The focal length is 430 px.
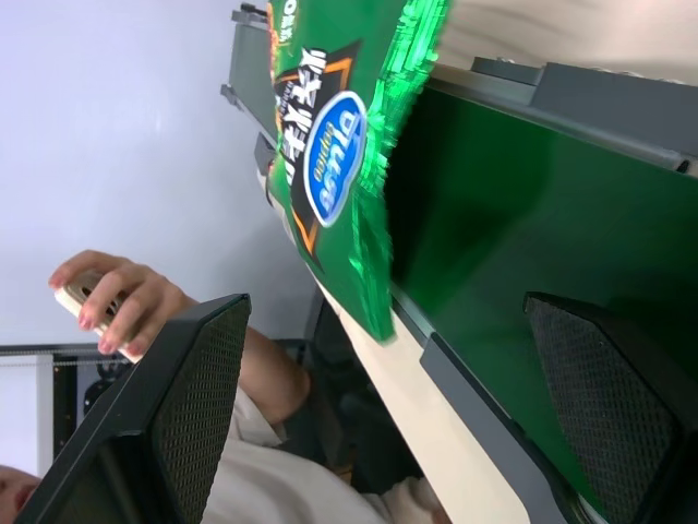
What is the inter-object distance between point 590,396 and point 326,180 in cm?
11.6

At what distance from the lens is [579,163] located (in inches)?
4.04

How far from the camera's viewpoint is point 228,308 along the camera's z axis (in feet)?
0.30

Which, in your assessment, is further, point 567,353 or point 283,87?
point 283,87

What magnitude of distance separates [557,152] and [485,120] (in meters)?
0.03

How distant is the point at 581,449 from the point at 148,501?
75 millimetres

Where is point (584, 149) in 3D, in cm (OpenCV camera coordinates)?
(5.6, -2.8, 10.2)

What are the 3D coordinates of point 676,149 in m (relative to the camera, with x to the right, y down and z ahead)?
(0.066, -0.023, 0.085)

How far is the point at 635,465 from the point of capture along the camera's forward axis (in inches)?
2.53

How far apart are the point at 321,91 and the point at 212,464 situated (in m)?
0.13

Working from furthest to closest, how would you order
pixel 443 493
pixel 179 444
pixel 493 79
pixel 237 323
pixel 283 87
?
pixel 443 493, pixel 283 87, pixel 493 79, pixel 237 323, pixel 179 444

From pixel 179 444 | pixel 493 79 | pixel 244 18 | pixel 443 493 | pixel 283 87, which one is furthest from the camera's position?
pixel 244 18

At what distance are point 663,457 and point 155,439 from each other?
70mm

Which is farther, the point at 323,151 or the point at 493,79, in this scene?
the point at 323,151

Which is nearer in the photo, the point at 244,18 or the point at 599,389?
the point at 599,389

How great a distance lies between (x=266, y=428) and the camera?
2.066 feet

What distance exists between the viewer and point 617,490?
0.226 feet

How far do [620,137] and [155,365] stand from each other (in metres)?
0.10

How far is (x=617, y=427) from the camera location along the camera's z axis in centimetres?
6.8

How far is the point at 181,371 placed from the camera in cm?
6.7

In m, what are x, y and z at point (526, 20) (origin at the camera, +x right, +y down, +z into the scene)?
(0.091, -0.127, 0.218)

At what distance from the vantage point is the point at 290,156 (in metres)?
0.19

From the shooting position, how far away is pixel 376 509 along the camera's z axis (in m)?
0.56
